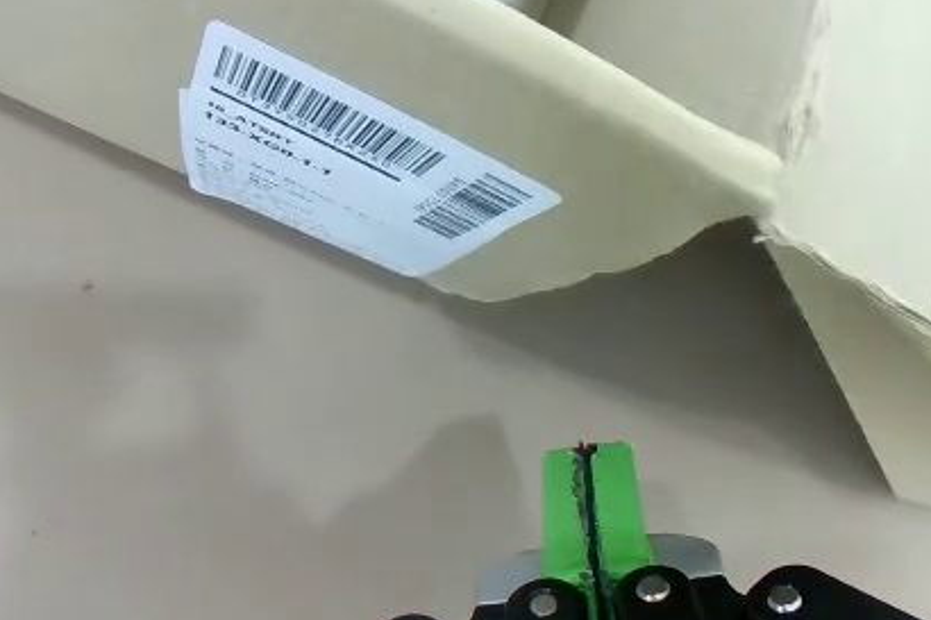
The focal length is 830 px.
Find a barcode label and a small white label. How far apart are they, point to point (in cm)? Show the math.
Barcode label: at (269, 87), depth ≈ 9.9 cm
Small white label: at (282, 141), depth ≈ 11.4 cm
Gap across the image ≈ 0.4 cm
Depth gap = 11.4 − 9.9 = 1.5 cm
Total distance = √(gap across the image² + depth gap²) = √(0.4² + 1.5²) = 1.6 cm
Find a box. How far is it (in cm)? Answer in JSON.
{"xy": [802, 28], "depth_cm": 9.9}
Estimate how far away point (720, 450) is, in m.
0.23
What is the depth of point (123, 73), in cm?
11.5
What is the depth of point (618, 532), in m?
0.13
